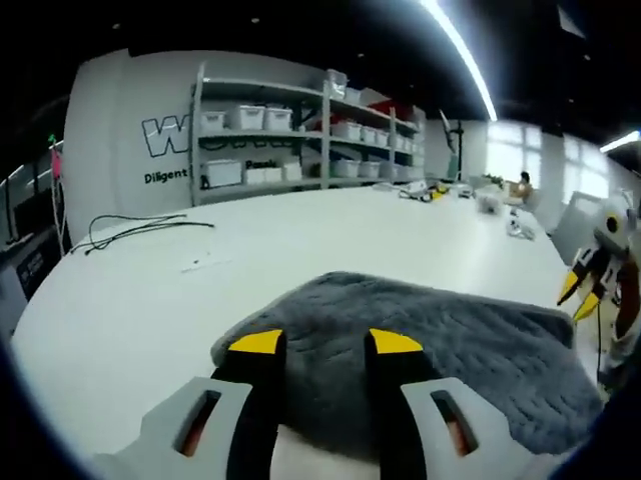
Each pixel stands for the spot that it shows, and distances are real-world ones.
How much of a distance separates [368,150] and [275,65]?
2195mm

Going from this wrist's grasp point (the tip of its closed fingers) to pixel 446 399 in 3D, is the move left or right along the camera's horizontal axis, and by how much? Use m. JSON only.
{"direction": "right", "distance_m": 0.044}

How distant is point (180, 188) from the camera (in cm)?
199.0

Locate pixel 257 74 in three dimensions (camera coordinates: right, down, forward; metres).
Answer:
(-0.882, -2.200, 2.093)

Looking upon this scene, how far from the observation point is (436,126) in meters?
4.23

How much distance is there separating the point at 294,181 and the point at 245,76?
64.13 inches

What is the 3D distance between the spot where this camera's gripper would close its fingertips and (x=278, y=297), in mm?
119

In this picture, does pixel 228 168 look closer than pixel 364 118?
Yes

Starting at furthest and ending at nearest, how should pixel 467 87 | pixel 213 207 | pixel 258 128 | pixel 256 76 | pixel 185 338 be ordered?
pixel 467 87, pixel 256 76, pixel 258 128, pixel 213 207, pixel 185 338

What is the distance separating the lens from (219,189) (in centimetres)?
188.2

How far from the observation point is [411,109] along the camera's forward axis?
386.8 centimetres

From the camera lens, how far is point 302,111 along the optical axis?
8.667ft

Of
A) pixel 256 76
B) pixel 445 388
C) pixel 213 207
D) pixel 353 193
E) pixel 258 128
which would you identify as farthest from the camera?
pixel 256 76

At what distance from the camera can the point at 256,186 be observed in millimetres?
2190

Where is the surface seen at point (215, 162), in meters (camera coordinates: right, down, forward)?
(-1.106, -0.790, 1.869)

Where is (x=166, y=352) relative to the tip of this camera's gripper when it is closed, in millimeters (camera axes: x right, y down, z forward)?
(-147, 57, 14)

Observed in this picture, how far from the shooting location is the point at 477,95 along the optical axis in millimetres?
2669

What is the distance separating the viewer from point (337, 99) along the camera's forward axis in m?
2.32

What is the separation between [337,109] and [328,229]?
9.574ft

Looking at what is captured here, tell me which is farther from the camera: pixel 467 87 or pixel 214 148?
pixel 467 87

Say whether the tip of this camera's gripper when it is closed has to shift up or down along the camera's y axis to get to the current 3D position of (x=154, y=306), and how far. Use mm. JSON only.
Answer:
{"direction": "down", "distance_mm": 34}

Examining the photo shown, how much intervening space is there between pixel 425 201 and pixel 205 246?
0.95 meters

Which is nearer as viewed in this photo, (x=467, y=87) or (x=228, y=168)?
(x=228, y=168)

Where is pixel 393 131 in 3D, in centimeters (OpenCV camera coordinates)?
(116.5, -183.5, 313.6)

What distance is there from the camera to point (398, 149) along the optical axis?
11.382ft

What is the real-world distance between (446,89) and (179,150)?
4.59m
